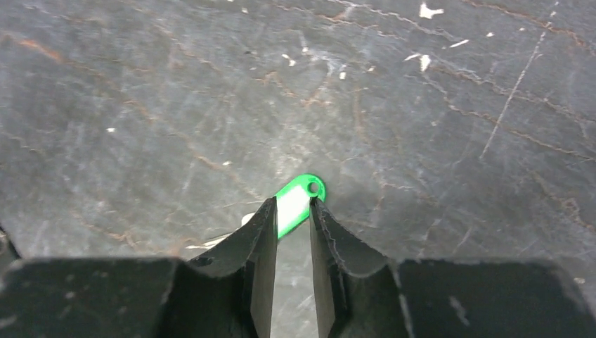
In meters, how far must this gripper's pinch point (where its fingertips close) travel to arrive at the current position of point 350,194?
0.037

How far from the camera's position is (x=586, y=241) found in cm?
13.4

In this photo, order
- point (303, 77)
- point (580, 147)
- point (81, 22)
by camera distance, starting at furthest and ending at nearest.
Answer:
point (81, 22), point (303, 77), point (580, 147)

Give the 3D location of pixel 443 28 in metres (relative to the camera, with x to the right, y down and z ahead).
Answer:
(0.073, -0.070, 0.149)

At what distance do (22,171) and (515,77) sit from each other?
373 millimetres

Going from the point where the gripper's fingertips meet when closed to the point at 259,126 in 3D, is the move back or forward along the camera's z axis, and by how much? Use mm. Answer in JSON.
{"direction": "forward", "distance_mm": 37}

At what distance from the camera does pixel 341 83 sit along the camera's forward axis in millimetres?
168

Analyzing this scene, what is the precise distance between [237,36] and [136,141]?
0.106 m

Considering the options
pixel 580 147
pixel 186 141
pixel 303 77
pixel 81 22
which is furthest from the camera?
pixel 81 22

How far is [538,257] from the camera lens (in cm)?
14.0

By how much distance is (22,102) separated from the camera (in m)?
0.264

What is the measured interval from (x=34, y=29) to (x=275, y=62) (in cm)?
22.9

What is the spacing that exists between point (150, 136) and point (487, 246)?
218 millimetres

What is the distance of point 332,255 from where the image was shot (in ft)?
0.270

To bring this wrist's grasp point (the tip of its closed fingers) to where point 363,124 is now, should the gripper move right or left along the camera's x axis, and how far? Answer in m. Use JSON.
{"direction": "right", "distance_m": 0.038}

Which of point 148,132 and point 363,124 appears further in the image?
point 148,132

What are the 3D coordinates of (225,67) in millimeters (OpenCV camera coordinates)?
(-45, -65, 193)

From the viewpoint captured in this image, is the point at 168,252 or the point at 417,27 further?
the point at 168,252

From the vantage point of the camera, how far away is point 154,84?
21.3 centimetres

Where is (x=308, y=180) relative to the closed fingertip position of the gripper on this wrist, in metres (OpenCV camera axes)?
(0.008, -0.011, 0.024)

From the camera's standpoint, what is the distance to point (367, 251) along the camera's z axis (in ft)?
0.272

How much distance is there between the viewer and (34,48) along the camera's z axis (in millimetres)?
256

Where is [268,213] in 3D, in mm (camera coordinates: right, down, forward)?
(-11, 18, 125)

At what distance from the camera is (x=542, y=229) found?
139mm

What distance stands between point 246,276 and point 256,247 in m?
0.016

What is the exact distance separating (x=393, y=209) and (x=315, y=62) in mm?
92

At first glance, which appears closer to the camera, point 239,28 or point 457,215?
point 457,215
